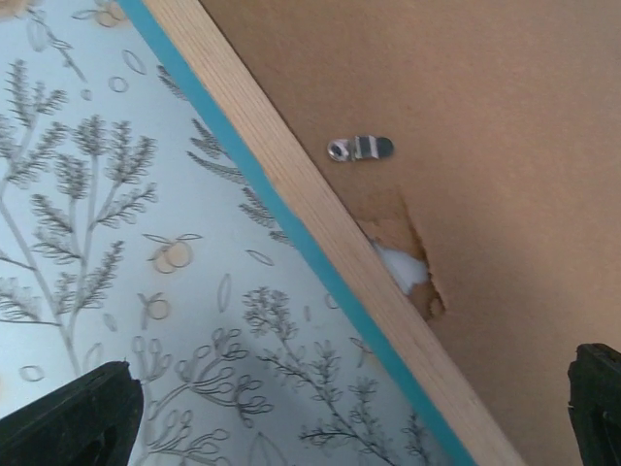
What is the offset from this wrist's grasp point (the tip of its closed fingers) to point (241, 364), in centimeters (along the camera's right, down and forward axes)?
(-3.1, 1.3, 5.6)

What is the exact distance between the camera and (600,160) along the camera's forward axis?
202 mm

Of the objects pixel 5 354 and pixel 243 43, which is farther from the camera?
pixel 243 43

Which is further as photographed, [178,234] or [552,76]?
[552,76]

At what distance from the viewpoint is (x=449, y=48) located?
19.3 centimetres

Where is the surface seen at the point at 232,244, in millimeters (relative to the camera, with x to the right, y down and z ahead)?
(-29, 4, 159)

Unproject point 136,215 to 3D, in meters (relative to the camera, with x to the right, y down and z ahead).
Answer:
(-0.062, -0.006, 0.152)

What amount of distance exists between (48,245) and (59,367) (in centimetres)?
4.0

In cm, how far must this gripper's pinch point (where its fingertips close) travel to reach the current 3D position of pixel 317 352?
6.5

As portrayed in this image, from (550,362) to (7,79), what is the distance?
0.799 feet

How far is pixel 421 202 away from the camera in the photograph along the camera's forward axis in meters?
0.179

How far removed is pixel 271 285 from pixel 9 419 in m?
0.098

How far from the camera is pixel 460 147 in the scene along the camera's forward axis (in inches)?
7.35

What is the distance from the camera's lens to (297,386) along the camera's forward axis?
15.4cm

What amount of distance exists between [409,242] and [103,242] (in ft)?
0.385

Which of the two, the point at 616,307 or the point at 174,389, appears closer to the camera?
the point at 174,389

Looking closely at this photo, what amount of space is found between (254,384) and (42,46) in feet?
0.479

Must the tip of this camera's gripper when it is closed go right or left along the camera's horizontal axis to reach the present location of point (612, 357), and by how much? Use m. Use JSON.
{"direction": "right", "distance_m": 0.056}

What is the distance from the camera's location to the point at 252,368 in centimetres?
15.1

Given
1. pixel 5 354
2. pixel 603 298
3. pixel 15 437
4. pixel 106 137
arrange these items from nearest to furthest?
pixel 15 437
pixel 5 354
pixel 106 137
pixel 603 298

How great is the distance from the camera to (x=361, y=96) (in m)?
0.181

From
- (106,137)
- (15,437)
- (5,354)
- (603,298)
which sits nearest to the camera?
(15,437)

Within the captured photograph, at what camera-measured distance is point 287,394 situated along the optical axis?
0.153 metres

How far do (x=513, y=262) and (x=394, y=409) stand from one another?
84mm

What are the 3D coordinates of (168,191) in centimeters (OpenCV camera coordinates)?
(-5.2, -1.5, 15.7)

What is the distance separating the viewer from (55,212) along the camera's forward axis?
0.146 m

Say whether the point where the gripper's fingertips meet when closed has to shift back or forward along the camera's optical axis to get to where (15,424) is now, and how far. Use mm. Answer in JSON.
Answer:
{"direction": "back", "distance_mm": 29}
